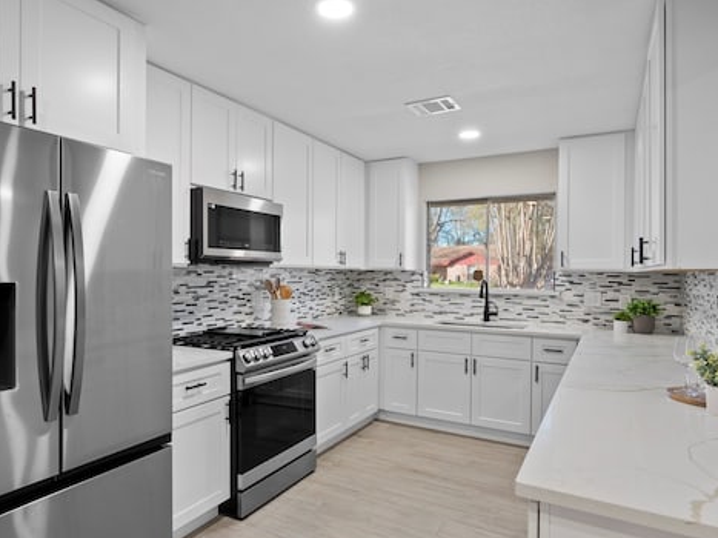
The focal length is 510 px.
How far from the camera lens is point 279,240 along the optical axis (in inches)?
132

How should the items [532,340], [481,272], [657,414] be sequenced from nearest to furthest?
[657,414], [532,340], [481,272]

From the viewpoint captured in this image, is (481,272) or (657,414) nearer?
(657,414)

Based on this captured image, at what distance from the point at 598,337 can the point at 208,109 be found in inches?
116

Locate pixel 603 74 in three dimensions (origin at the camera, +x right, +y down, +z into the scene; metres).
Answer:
(1.26, -1.01, 2.72)

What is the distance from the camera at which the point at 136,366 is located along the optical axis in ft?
5.84

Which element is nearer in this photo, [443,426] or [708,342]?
[708,342]

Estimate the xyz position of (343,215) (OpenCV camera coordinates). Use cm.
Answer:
(-14, -46, 438)

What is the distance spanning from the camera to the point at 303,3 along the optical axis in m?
1.96

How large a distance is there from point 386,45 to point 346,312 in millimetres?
3139

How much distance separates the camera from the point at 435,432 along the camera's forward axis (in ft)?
13.7

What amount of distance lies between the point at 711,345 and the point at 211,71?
9.63 ft

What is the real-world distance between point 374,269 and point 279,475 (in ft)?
7.84

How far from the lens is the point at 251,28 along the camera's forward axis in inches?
84.8

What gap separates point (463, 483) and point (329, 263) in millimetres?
1883

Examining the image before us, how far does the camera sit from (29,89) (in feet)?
5.44

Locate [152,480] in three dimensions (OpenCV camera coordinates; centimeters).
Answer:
(-76, 78, 186)

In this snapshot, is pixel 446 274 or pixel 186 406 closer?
pixel 186 406

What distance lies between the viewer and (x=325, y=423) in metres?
3.57

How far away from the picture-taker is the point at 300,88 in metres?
2.88

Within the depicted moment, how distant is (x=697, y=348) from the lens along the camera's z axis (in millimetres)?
1842

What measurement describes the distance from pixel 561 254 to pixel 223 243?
8.95ft

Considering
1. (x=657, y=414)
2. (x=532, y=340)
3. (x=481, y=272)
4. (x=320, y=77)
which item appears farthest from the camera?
(x=481, y=272)
